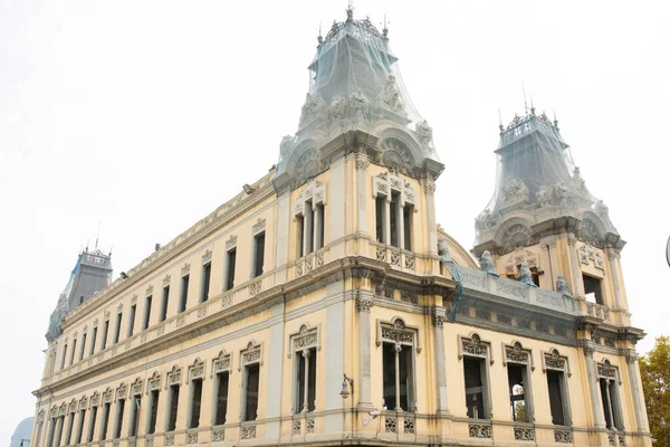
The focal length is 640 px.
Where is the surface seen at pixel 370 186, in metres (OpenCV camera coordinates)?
(1.16, -1.23, 20.95)

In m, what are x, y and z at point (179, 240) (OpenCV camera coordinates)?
(-7.83, 0.87, 31.92)

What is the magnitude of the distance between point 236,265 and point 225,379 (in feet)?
15.0

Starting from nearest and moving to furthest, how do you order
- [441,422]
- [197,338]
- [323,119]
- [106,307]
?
[441,422], [323,119], [197,338], [106,307]

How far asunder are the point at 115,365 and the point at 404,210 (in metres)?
20.8

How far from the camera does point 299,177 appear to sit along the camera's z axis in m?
23.3

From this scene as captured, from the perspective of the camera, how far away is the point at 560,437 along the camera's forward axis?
2303cm

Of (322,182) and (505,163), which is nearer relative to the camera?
(322,182)

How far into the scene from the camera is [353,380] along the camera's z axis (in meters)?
18.1

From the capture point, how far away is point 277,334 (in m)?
21.9

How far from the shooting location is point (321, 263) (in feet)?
68.4

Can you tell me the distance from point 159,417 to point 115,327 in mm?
10564

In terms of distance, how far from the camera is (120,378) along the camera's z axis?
1329 inches

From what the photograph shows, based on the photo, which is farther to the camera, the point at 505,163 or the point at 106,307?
the point at 106,307

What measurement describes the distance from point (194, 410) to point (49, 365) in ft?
86.5

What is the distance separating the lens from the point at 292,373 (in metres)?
20.6

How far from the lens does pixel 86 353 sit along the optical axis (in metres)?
40.8

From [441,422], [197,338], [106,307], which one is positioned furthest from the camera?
[106,307]

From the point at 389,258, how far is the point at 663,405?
82.9ft

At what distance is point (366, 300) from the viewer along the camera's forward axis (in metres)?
18.9

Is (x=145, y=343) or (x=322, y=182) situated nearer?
(x=322, y=182)

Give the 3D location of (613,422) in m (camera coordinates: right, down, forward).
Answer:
(11.27, 8.06, 25.69)

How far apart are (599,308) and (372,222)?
12861 mm
